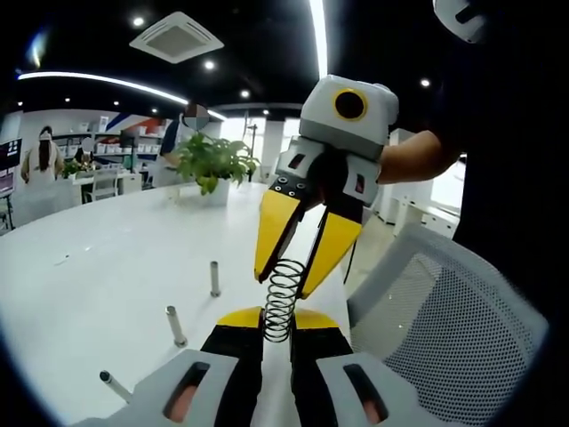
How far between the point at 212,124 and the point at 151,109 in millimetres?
2043

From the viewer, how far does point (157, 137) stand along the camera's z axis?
4140 mm

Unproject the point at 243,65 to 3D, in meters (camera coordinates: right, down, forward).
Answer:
(-0.737, -3.018, 2.688)

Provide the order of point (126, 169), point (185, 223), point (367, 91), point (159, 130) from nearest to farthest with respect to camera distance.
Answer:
point (367, 91)
point (185, 223)
point (126, 169)
point (159, 130)

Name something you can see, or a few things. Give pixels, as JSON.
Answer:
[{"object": "grey mesh chair", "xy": [444, 337]}]

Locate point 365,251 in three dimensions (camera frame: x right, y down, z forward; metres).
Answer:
(1.315, 0.475, 2.693)

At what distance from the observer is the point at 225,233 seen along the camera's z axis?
1.673ft

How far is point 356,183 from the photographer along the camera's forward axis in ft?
0.401

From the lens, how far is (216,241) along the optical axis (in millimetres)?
449

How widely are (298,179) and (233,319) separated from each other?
92 millimetres

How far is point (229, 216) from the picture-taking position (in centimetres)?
67.5

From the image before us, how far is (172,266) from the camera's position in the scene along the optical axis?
1.017 feet

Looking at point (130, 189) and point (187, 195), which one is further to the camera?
point (130, 189)

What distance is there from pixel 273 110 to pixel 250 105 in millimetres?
758

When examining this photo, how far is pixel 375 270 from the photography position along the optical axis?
270mm

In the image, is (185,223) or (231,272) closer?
(231,272)

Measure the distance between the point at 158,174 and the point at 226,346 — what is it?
167.9cm

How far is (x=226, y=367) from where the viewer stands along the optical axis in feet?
0.159
